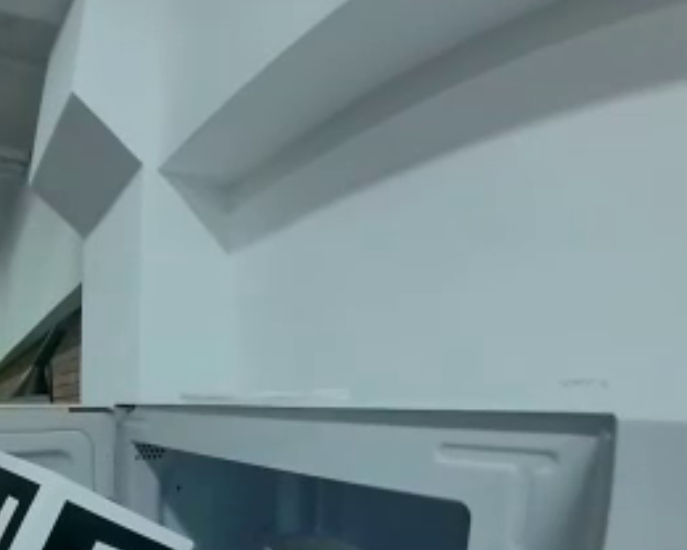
Out of point (35, 501) and point (48, 297), which is closer in?

Point (35, 501).

Which is further into the scene, point (521, 181) or point (130, 96)?

Point (130, 96).

What is the true 3D distance from point (70, 308) to point (339, 138)?

129.0 cm.

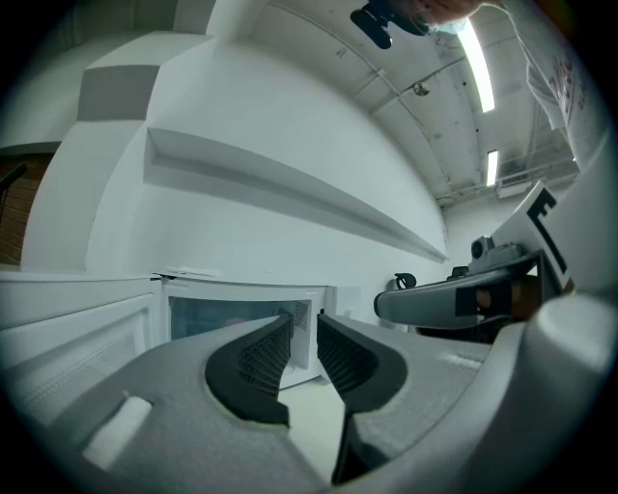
Out of point (203, 320) and point (238, 244), which is closer in?

Point (203, 320).

Which is further into the scene, point (260, 120) or point (379, 121)?

Point (379, 121).

What is the true 3D distance from point (201, 317) to point (245, 247)?

31.4 cm.

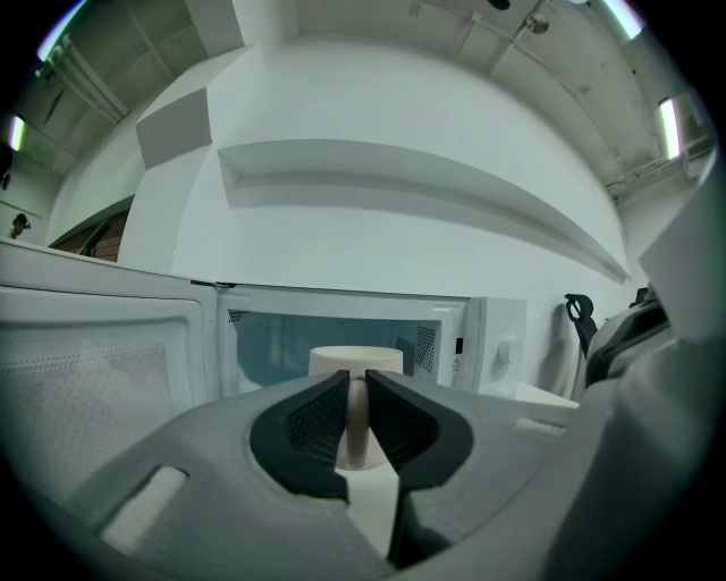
Out of point (339, 235) and point (506, 348), which is closer in?

Point (506, 348).

Which is further into the scene, point (268, 331) or point (355, 306)?

Point (268, 331).

What is the true 3D distance from point (389, 317) to point (268, 331)?

30.9 cm.

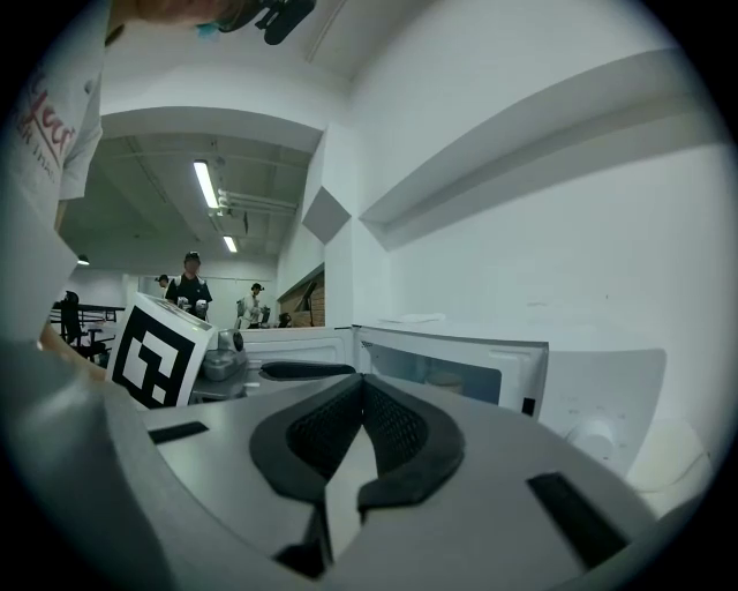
Out of point (406, 255) and point (206, 276), which is closer in?

Point (406, 255).

Which is further into the scene, point (264, 147) or point (272, 263)?

Point (272, 263).

What is the true 3D distance from point (477, 216) to point (445, 221)?

12.3 cm.

